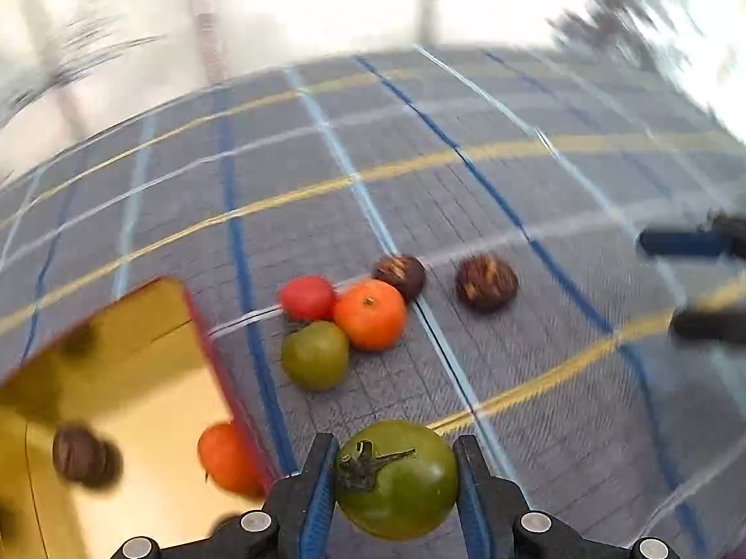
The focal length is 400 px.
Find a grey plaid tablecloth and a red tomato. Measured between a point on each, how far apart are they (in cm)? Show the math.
Grey plaid tablecloth: at (522, 211), depth ~ 30.5 cm
Red tomato: at (306, 296), depth ~ 22.6 cm
Offset in the image plane ~ 17.4 cm
Depth offset = 30.5 - 22.6 = 7.9 cm
Distance = sqrt(offset in the image plane**2 + depth offset**2) = sqrt(17.4**2 + 7.9**2) = 19.1 cm
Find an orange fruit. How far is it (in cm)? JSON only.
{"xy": [226, 458], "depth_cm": 16.8}
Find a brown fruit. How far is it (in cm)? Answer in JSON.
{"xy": [81, 454], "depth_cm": 17.4}
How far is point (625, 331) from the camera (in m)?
0.24
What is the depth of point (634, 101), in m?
0.47
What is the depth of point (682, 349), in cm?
23.8
